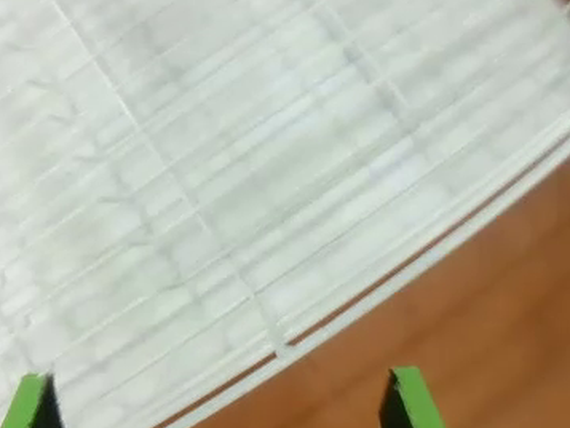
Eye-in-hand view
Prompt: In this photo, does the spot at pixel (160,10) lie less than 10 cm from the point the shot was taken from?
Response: No

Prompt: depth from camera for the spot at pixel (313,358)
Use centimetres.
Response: ~29.4 cm

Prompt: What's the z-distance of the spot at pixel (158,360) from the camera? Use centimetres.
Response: ~29.3 cm

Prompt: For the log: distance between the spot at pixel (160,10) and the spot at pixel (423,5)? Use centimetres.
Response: ~15.4 cm

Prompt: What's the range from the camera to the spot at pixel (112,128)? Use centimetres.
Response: ~31.0 cm

